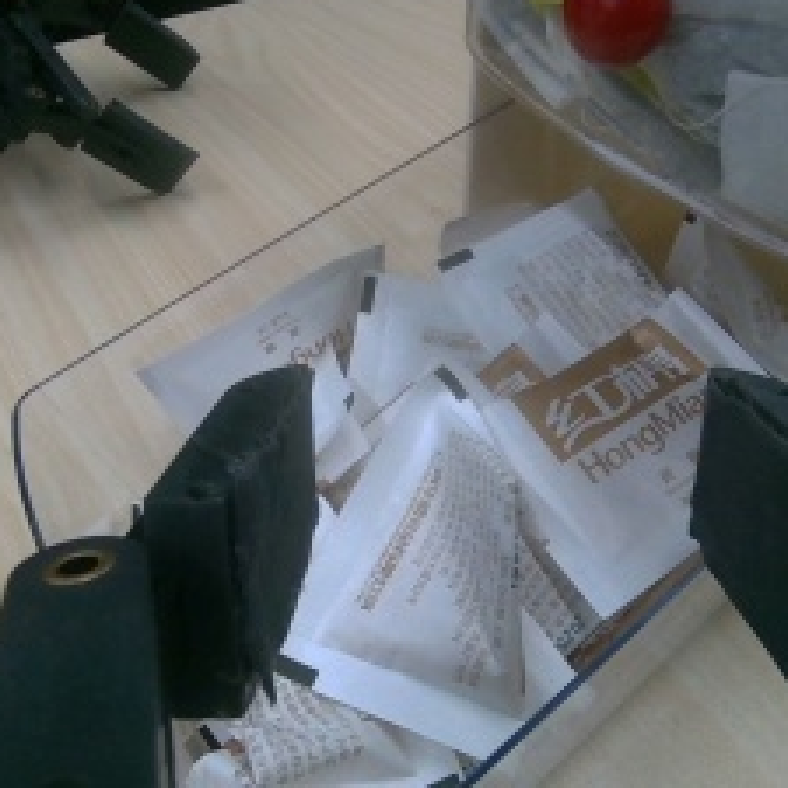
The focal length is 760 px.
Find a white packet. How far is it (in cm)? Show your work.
Pixel: (558, 267)
Edges: (469, 325), (627, 249)
Size in the image = sqrt((627 - 469)^2 + (325 - 249)^2) = 175 px
Physical size: about 4.5 cm
Depth = focal length * physical size / size in the image = 760 * 4.5 / 175 = 19.5 cm
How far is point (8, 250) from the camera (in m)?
0.291
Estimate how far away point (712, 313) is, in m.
0.184
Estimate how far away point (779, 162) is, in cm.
12.4
